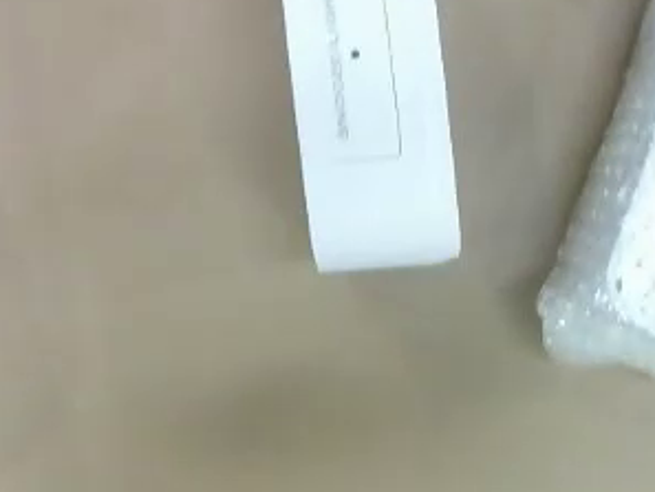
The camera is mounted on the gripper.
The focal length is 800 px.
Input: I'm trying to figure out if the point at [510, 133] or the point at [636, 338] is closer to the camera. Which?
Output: the point at [636, 338]
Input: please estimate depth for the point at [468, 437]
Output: 323 mm
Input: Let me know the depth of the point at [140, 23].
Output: 311 mm
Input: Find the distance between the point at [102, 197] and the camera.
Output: 316 mm
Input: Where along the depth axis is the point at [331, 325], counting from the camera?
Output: 320 mm
